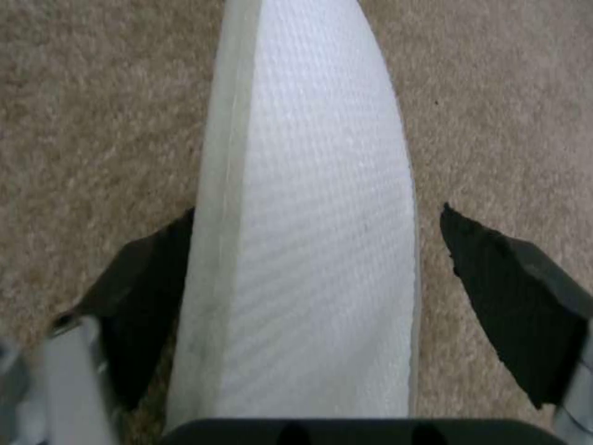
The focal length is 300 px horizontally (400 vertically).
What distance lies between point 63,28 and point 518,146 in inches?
10.93

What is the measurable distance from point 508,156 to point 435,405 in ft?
0.502

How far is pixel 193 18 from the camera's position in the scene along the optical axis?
14.6 cm

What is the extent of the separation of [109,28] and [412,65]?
0.179 meters

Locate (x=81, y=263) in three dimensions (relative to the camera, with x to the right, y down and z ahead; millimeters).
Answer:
(-72, 11, 101)

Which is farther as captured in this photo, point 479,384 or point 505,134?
point 505,134

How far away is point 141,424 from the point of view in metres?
0.101

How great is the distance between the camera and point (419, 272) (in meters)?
0.152

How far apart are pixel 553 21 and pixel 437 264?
0.302 meters

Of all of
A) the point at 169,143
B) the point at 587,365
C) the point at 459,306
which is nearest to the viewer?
the point at 587,365

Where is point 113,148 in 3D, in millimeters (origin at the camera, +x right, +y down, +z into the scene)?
(-70, -21, 115)

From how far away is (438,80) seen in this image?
0.213 meters

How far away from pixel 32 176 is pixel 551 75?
14.89 inches

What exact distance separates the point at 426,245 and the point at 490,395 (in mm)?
62

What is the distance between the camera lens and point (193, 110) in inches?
5.21

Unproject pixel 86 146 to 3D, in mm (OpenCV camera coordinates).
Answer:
(-78, -21, 112)

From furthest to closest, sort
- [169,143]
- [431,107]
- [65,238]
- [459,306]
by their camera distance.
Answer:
[431,107]
[459,306]
[169,143]
[65,238]

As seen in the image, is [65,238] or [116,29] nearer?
[65,238]

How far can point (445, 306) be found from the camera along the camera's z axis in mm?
153

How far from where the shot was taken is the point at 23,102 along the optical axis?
108 mm

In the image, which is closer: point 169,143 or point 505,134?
point 169,143

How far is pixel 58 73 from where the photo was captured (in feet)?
0.380

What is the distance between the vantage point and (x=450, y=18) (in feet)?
0.796
